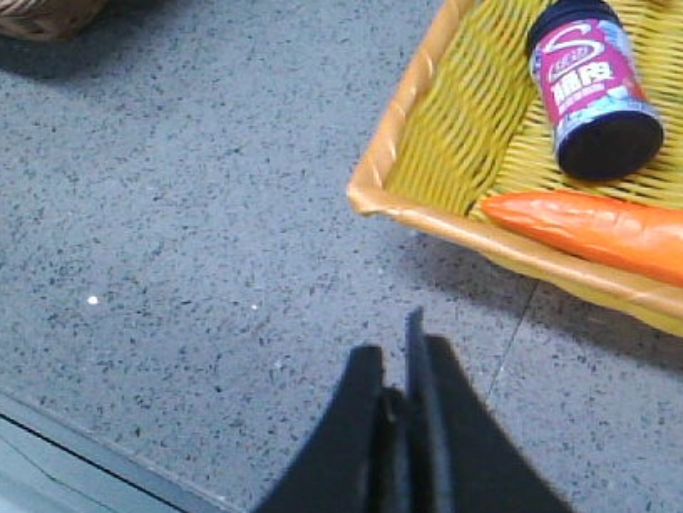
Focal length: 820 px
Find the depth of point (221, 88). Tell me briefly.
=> 444 mm.
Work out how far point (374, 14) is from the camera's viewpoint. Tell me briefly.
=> Somewhere near 464 mm.
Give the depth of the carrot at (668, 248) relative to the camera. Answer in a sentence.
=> I'd say 320 mm.
